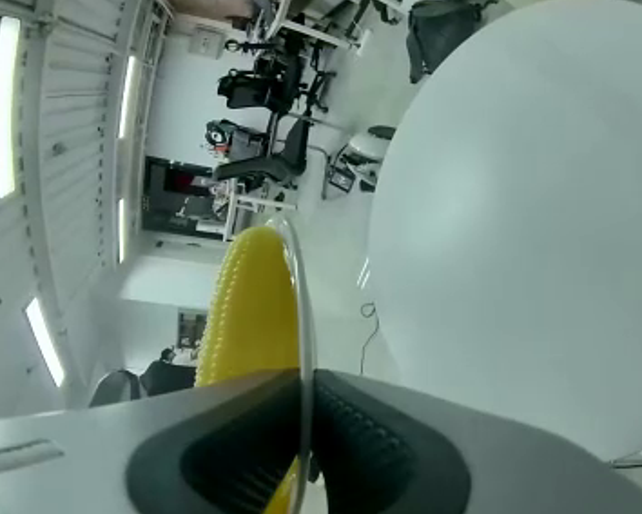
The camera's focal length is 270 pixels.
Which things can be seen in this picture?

A yellow corn cob, a gripper, a large white round surface, office chairs, a dark bag and ceiling lights.

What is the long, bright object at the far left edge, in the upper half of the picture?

A ceiling light

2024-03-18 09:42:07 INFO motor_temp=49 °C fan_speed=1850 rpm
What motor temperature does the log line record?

49 °C

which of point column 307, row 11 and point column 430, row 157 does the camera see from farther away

point column 307, row 11

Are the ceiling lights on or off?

On

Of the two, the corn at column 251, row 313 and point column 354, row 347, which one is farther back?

point column 354, row 347

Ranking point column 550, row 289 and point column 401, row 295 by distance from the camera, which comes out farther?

point column 401, row 295

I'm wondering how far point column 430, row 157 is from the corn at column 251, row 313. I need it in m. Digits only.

0.333

